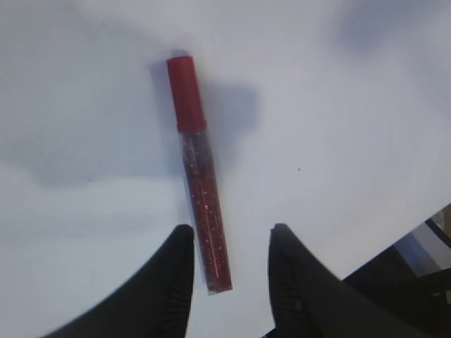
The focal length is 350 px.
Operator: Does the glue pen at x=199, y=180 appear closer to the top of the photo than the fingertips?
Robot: yes
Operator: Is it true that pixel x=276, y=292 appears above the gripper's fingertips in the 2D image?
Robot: no
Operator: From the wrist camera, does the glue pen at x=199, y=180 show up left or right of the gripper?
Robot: left
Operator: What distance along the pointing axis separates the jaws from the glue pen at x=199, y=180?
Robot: approximately 51 millimetres
